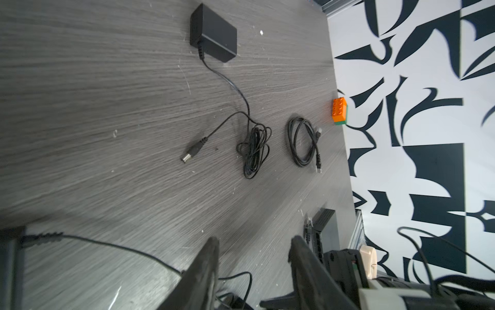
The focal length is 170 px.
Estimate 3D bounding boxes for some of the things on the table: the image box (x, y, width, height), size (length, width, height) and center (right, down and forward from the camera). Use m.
black power adapter: [190, 3, 47, 60], [0.049, 0.038, 0.027], [-0.042, -0.127, 0.201] m

